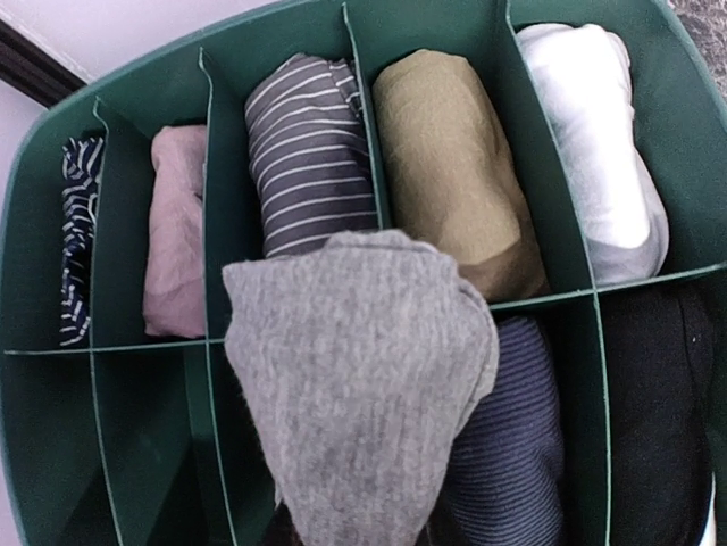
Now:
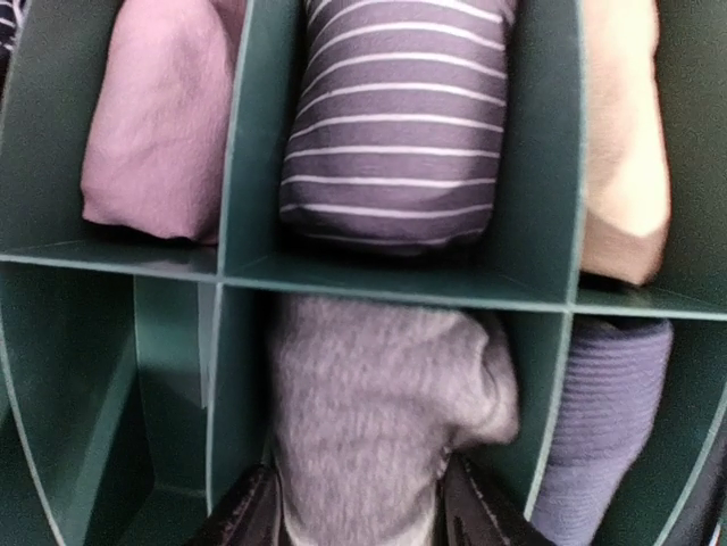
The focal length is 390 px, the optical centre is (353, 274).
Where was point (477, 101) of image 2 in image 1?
[313, 242]
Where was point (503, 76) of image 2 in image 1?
[338, 218]
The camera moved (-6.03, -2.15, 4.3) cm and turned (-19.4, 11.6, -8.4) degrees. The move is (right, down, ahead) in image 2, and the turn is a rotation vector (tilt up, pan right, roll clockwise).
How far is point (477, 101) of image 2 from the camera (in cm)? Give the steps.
Match in image 1: (313, 242)
Lens distortion: too large to triangulate
Depth ~ 7.4 cm
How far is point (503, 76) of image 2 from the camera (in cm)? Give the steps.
Match in image 1: (338, 218)
Lens distortion: too large to triangulate
Depth ~ 7.8 cm
